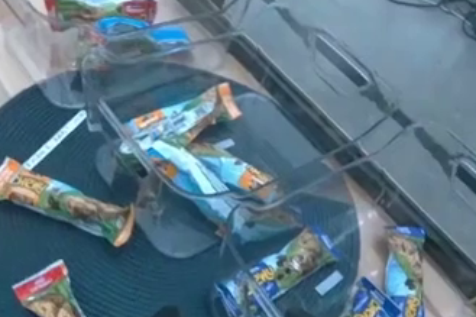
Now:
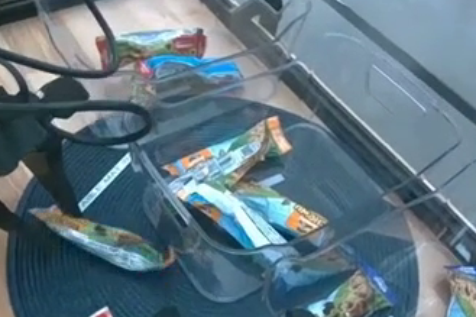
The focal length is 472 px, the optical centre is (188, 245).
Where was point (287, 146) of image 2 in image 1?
[236, 113]
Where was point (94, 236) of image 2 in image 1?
[46, 193]
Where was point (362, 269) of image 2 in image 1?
[310, 228]
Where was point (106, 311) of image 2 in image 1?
[61, 264]
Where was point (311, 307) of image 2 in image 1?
[266, 260]
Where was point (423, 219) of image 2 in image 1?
[361, 184]
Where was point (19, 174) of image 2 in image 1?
out of view
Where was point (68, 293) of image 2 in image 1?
[19, 248]
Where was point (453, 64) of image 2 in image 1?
[377, 65]
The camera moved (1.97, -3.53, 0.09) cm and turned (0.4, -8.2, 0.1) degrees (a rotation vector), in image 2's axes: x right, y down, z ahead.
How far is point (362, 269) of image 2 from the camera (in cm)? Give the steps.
In image 1: (310, 228)
Lens distortion: small
With the camera's turn undone = (310, 228) rotated by (-0.4, 8.2, -0.1) degrees = (385, 230)
Parallax in y = 230 - 269 = -39 px
Pixels from centre = 230 - 245 = -15 px
Depth = (focal length * move down - pixels from centre * move ahead) / parallax = (472 * (-3.53) - (-15) * 0.09) / (-39) = (-1666.16 - (-1.35)) / (-39) = -1664.81 / (-39) = 42.7 cm
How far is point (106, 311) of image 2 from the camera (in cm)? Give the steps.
In image 1: (61, 264)
Lens distortion: small
With the camera's turn undone = (61, 264) rotated by (-0.4, 8.2, -0.1) degrees = (131, 267)
Parallax in y = 267 - 311 = -44 px
Pixels from centre = 267 - 245 = 22 px
Depth = (focal length * move down - pixels from centre * move ahead) / parallax = (472 * (-3.53) - 22 * 0.09) / (-44) = (-1666.16 - 1.98) / (-44) = -1668.14 / (-44) = 37.9 cm
